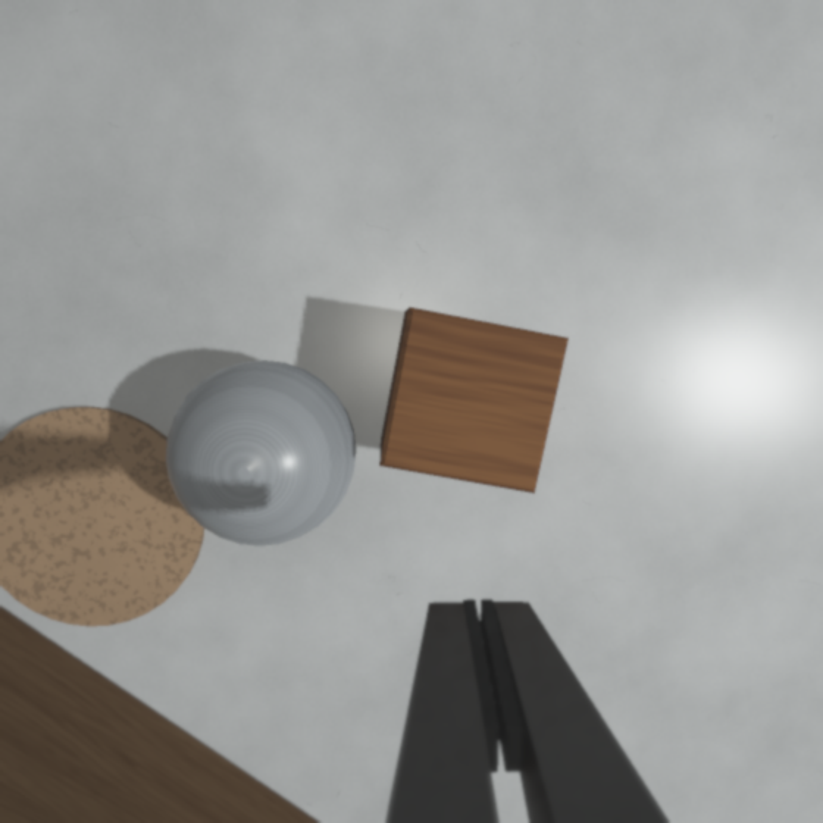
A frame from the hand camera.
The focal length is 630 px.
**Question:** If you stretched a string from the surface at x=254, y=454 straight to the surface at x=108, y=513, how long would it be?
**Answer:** 10cm

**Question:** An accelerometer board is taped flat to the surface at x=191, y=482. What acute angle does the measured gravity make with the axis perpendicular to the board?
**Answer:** 35 degrees

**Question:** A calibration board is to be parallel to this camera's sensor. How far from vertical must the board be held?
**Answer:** 82 degrees

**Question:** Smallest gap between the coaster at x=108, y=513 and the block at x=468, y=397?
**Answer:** 7cm

